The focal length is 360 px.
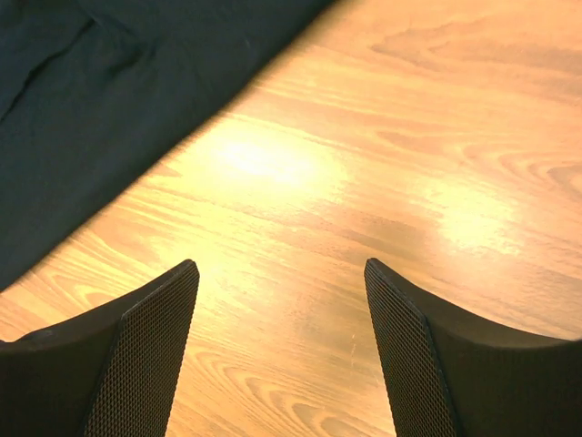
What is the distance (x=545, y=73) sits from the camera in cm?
22.0

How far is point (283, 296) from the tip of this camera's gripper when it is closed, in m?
0.13

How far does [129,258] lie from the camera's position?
31.4 centimetres

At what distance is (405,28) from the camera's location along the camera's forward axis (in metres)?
0.24

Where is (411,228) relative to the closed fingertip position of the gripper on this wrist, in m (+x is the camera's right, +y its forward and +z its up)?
(0.085, 0.093, 0.015)

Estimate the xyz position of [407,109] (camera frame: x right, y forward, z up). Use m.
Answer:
(0.078, 0.244, 0.076)

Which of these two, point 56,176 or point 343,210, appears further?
point 56,176

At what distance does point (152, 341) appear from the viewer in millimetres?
104

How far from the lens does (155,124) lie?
30.6 cm

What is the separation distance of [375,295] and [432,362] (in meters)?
0.06

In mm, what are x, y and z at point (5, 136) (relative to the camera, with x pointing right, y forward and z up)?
(-293, 363, 87)

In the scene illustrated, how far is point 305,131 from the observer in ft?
0.87

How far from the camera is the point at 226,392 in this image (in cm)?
28.3

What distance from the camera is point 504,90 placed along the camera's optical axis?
0.741ft

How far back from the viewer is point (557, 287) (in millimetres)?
216

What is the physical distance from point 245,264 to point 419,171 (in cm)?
14.4

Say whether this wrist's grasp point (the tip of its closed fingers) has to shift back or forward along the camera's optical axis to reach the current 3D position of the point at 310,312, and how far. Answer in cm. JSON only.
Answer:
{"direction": "forward", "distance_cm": 11.4}

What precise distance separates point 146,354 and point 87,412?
28 millimetres

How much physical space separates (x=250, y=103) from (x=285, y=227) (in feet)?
0.33

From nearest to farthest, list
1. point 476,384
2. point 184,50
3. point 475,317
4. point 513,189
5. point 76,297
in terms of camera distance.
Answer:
1. point 476,384
2. point 475,317
3. point 513,189
4. point 184,50
5. point 76,297

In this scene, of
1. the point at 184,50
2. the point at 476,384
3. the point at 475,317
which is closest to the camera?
the point at 476,384

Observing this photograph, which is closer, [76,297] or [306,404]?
[306,404]

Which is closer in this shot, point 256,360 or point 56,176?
point 256,360

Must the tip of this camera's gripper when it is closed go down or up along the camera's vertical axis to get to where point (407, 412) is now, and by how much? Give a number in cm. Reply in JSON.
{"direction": "down", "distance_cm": 3.4}

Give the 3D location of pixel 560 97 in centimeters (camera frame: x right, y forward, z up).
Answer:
(16.4, 21.7, 7.5)

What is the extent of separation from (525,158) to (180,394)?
30.9 cm

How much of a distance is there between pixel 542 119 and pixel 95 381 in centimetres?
26.2
